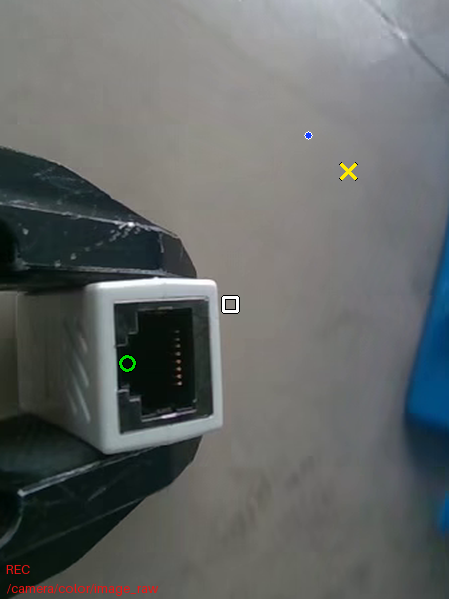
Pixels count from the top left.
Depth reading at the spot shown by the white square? ~4.8 in
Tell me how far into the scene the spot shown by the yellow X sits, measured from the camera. ~5.7 in
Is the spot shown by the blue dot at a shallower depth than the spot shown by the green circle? no
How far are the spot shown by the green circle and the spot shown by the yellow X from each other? ~3.7 in
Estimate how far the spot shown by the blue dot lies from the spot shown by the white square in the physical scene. ~2.0 in
